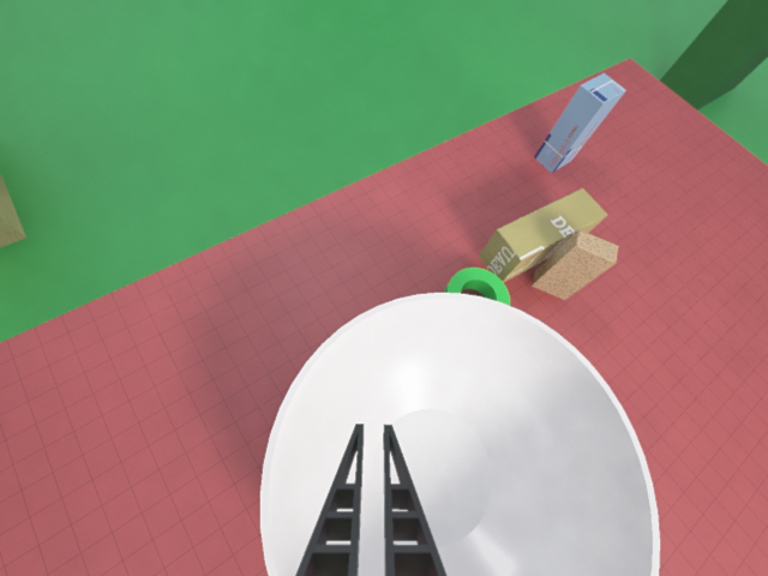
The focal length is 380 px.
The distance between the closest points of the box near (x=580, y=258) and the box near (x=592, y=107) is 5.3 inches.
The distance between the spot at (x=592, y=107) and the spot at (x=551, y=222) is 4.8 inches.
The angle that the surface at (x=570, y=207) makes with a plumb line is 90°.
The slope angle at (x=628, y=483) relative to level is 85°.
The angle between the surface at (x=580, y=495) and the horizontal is 50°.
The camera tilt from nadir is 26°.
